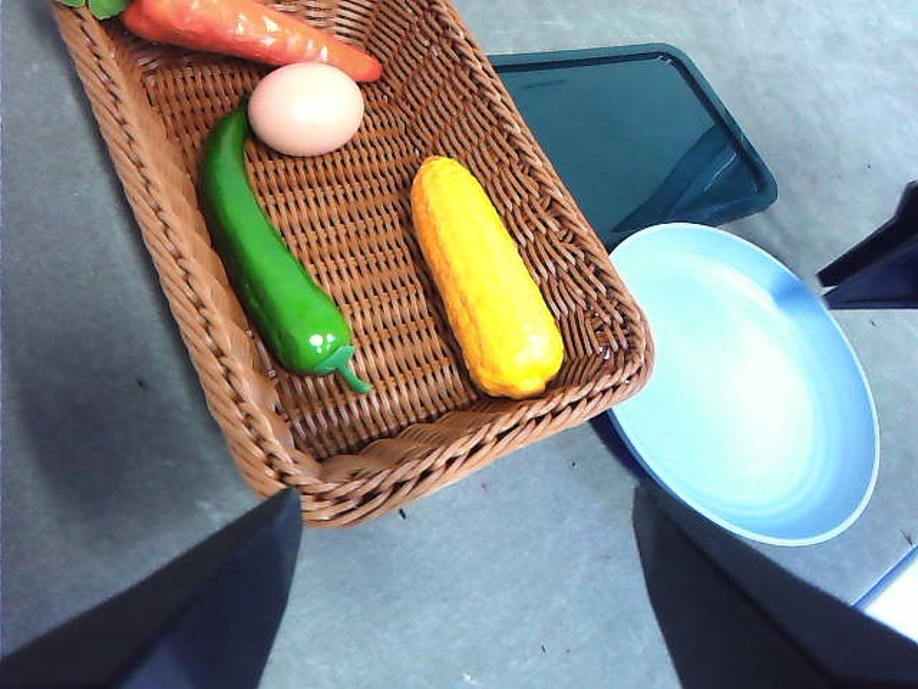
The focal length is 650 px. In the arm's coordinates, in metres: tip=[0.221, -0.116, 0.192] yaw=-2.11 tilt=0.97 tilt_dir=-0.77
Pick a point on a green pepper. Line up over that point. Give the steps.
Green pepper: pixel (266, 274)
Going straight down, the gripper lands at: (336, 645)
Offset right in the picture ≈ -0.053 m
Offset up in the picture ≈ 0.135 m
Picture right, in the arm's axes = (cos(yaw), sin(yaw)) = (cos(-2.11), sin(-2.11)) = (-0.513, -0.858)
Picture up, in the arm's axes = (-sin(yaw), cos(yaw)) = (0.858, -0.513)
Move = offset right × picture right + offset up × picture up = -0.053 × (-0.513, -0.858) + 0.135 × (0.858, -0.513) = (0.143, -0.024) m
New position = tip + move = (0.221, -0.116) + (0.143, -0.024) = (0.364, -0.140) m
Distance to move = √(0.143² + (-0.024)²) = 0.145 m
Already lined up (within 0.02 m)? 0.145 ≥ 0.02, so no
